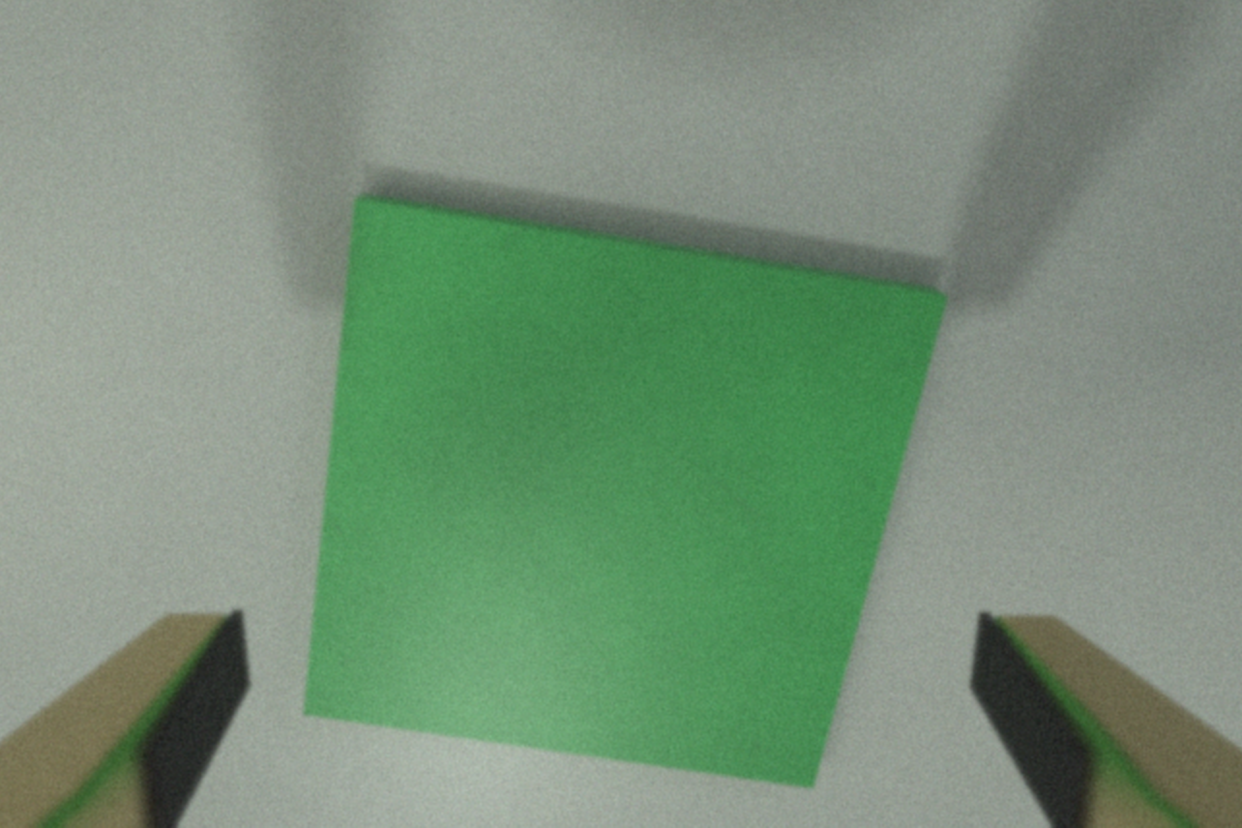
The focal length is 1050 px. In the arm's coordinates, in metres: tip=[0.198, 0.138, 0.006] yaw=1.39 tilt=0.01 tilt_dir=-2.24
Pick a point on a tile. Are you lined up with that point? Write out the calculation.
Tile: at (606, 490)
Where the gripper would land: (606, 507)
Error right in the picture ≈ 0.000 m
Error up in the picture ≈ 0.003 m
Picture right, in the arm's axes = (cos(yaw), sin(yaw)) = (cos(1.39), sin(1.39)) = (0.180, 0.984)
Picture up, in the arm's axes = (-sin(yaw), cos(yaw)) = (-0.984, 0.180)
Move = error right × picture right + error up × picture up = 0.000 × (0.180, 0.984) + 0.003 × (-0.984, 0.180) = (-0.003, 0.001) m
New position = tip + move = (0.198, 0.138) + (-0.003, 0.001) = (0.195, 0.139) m
Distance to move = √((-0.003)² + 0.001²) = 0.003 m
Lined up (within 0.02 m)? 0.003 < 0.02, so yes
